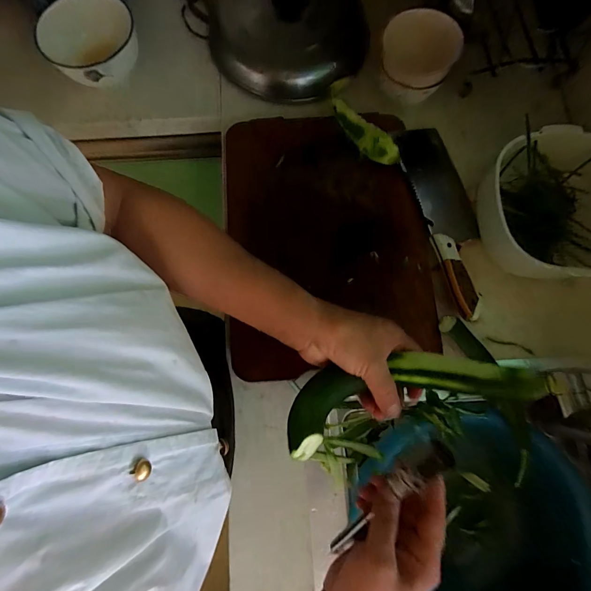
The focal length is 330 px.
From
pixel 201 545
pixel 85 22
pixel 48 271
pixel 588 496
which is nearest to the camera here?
pixel 48 271

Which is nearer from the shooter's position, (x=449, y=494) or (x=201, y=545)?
(x=201, y=545)

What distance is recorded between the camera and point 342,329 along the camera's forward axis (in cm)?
26.5

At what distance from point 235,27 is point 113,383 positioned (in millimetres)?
621

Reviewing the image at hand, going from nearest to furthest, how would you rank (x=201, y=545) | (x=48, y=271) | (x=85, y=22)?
(x=48, y=271), (x=201, y=545), (x=85, y=22)

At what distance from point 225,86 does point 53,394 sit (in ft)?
1.887

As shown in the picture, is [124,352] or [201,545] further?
[201,545]

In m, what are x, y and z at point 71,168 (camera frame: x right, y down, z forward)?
(-0.154, -0.087, 0.231)

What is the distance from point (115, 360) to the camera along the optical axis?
0.185 metres

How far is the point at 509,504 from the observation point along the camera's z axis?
1.719 ft

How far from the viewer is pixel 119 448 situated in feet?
0.591

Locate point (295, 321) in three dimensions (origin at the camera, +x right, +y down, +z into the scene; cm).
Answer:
(0.0, 2.1, 27.3)

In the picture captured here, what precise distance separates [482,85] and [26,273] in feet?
2.174

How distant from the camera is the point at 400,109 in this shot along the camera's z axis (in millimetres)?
533

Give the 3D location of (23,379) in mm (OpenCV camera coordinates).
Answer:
(-118, 36, 146)

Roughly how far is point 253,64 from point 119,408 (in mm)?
586

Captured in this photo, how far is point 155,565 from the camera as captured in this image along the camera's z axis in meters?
0.182

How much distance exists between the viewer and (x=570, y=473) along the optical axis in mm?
484

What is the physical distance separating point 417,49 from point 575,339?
46.1 cm

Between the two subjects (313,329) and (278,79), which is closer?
(313,329)

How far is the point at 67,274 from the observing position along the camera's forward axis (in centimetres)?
17.9

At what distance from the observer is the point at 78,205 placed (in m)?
0.237

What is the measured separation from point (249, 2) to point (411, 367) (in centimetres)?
64.1
